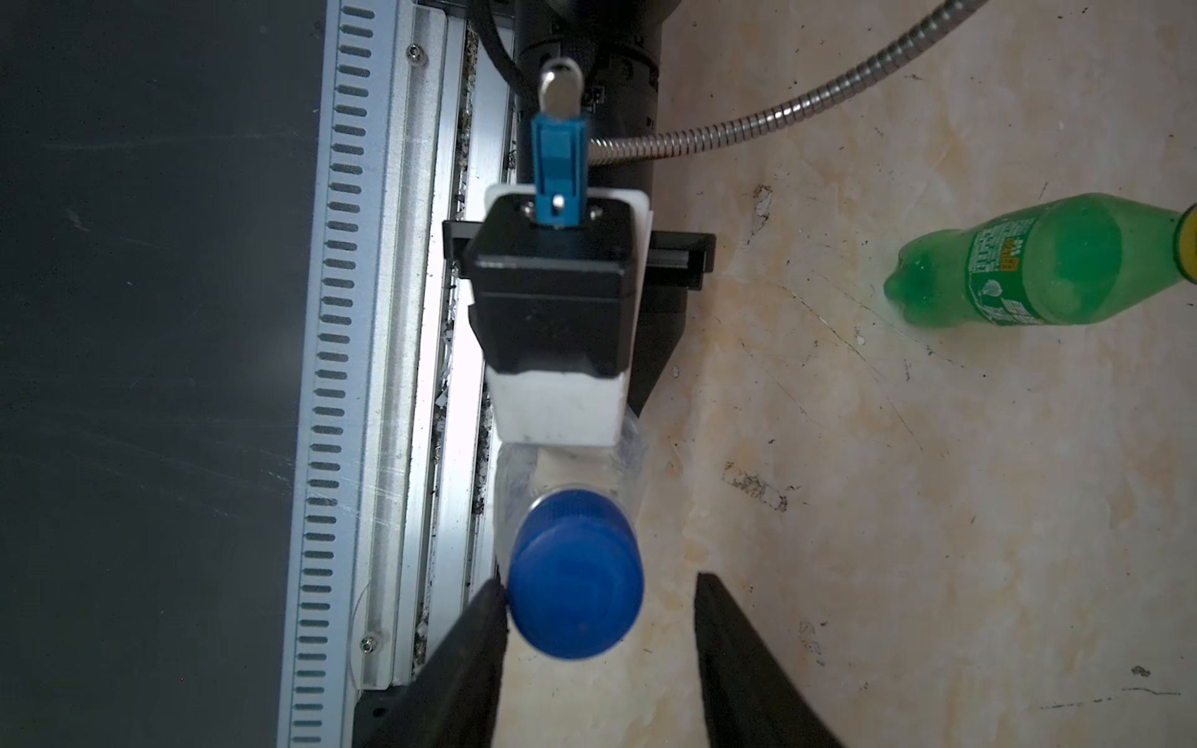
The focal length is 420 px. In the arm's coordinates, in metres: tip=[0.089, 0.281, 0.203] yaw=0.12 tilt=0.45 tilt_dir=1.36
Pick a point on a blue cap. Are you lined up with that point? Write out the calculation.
Blue cap: pixel (575, 582)
Going straight down, the gripper lands at: (605, 606)
Gap right in the image ≈ -0.007 m
Gap up in the image ≈ 0.008 m
Image right, in the arm's axes = (cos(yaw), sin(yaw)) = (cos(0.12), sin(0.12)) = (0.993, 0.120)
Image up, in the arm's axes = (-sin(yaw), cos(yaw)) = (-0.120, 0.993)
Move = gap right * image right + gap up * image up = -0.007 * (0.993, 0.120) + 0.008 * (-0.120, 0.993) = (-0.008, 0.007) m
Target = tip + move = (0.089, 0.281) + (-0.008, 0.007) = (0.081, 0.288) m
Distance to move = sqrt((-0.008)^2 + 0.007^2) = 0.011 m
Lined up (within 0.02 m)? 0.011 < 0.02, so yes
